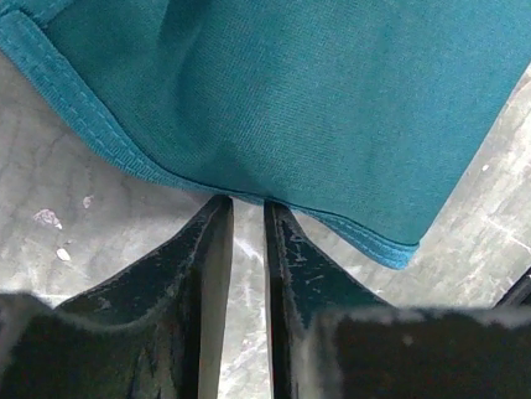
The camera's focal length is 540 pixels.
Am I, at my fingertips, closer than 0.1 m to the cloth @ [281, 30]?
Yes.
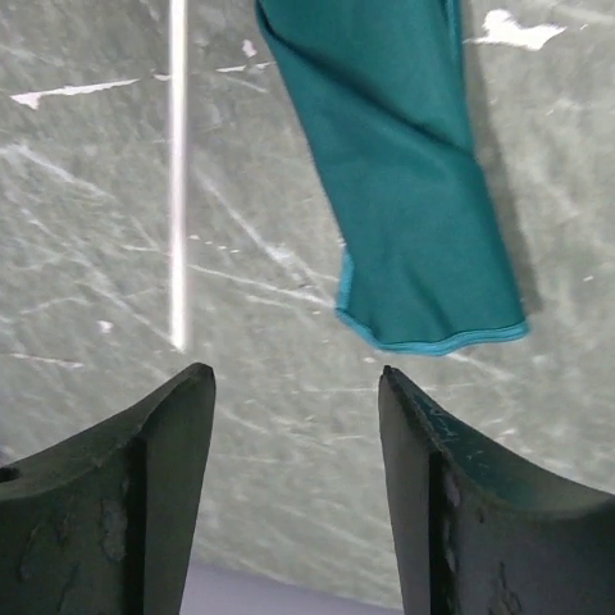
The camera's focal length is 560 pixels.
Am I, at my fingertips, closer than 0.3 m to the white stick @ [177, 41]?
Yes.
